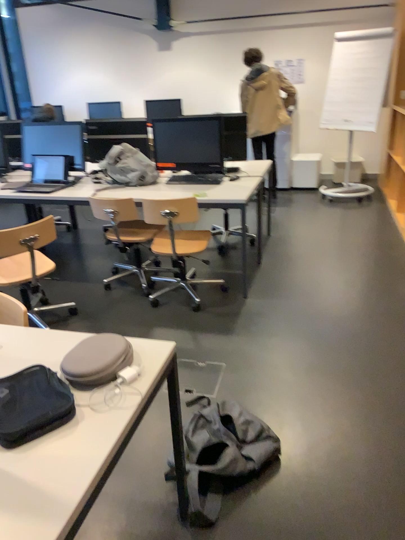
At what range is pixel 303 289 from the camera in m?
3.26

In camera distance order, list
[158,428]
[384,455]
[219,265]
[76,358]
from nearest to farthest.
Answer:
1. [76,358]
2. [384,455]
3. [158,428]
4. [219,265]

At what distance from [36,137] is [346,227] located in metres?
2.98

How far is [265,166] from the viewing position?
13.1ft

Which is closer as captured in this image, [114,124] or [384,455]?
[384,455]

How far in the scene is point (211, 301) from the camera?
10.4ft

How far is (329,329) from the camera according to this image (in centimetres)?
274

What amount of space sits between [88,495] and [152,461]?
104 centimetres

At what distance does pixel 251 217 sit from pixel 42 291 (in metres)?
1.67

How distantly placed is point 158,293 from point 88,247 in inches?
52.7

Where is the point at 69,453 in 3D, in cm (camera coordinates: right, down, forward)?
(-29, 41, 97)

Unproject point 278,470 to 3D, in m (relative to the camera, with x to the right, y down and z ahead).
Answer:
(0.31, 0.83, 1.80)

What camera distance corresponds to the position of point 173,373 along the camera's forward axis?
139cm

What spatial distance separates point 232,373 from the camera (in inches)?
94.6

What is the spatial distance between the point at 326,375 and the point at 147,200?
61.8 inches

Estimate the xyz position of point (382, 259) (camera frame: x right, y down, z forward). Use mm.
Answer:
(1483, -38, 3689)

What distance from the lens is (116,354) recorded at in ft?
4.04

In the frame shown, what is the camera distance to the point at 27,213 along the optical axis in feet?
14.5

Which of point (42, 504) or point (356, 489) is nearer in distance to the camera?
point (42, 504)

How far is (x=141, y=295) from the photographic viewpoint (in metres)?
3.35

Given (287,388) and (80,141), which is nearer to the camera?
(287,388)

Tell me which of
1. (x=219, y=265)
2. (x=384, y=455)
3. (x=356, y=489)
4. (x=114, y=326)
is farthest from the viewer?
(x=219, y=265)

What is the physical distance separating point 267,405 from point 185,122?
2.20 meters
